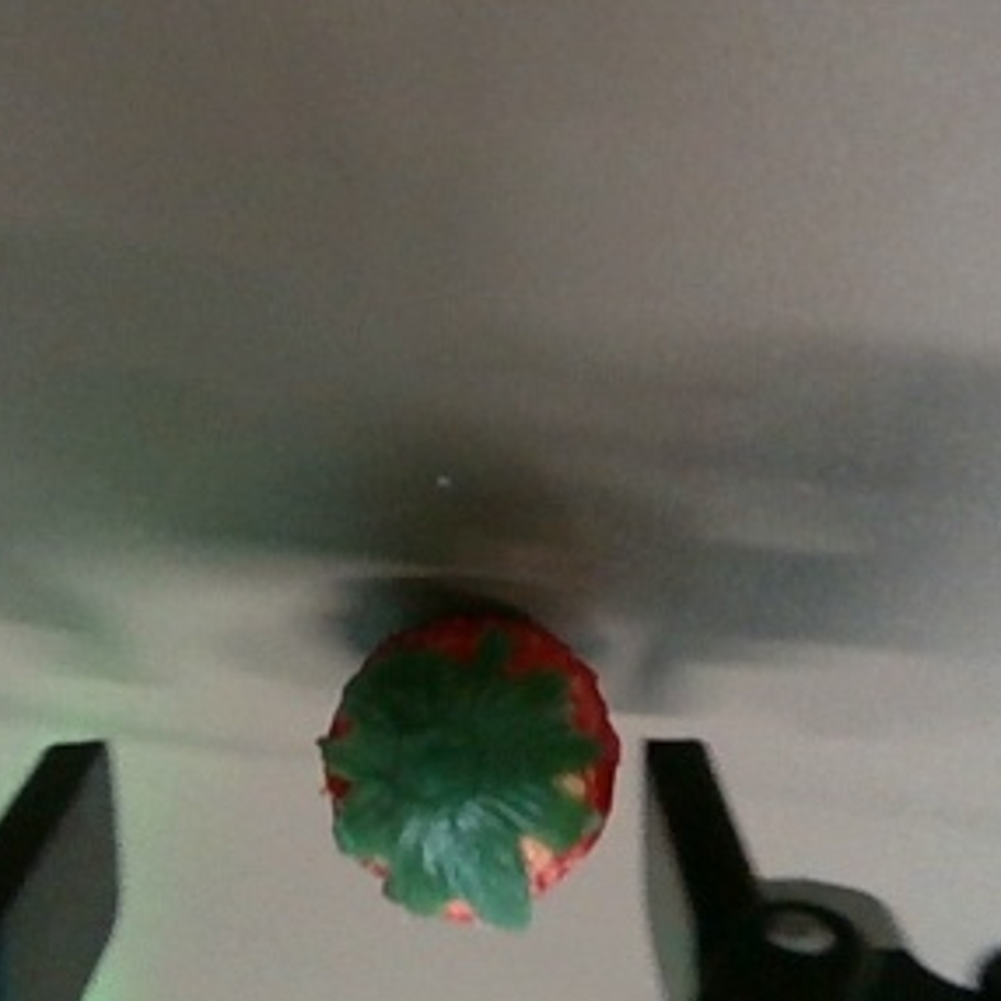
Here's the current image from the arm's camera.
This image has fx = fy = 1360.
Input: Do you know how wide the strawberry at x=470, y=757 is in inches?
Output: approximately 1.2 inches
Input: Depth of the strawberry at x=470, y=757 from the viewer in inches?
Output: approximately 5.3 inches
